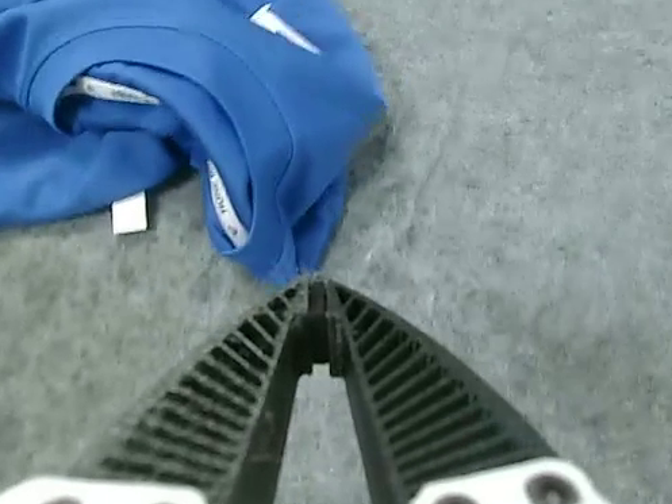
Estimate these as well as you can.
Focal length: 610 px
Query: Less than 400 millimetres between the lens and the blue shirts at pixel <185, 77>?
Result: Yes
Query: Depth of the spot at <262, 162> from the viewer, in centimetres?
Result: About 24.2 centimetres
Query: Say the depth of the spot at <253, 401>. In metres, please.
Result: About 0.099 metres
